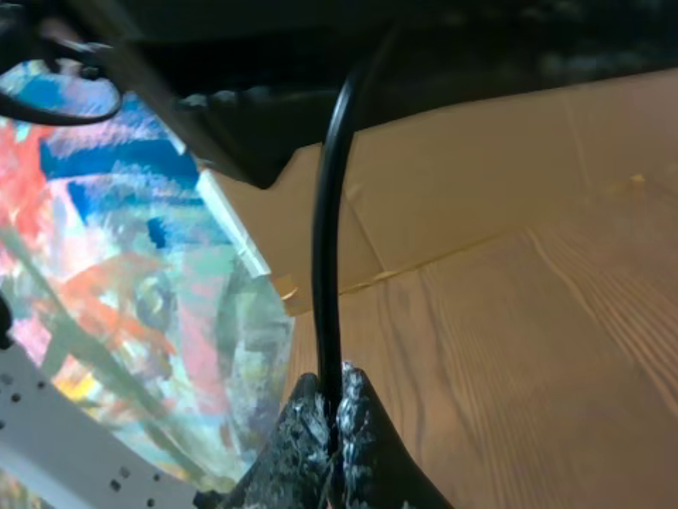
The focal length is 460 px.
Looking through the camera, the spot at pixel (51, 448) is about 12.1 in away.
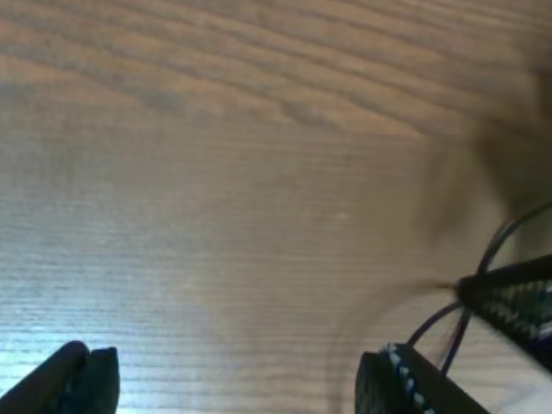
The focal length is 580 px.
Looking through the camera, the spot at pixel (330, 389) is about 15.1 in away.
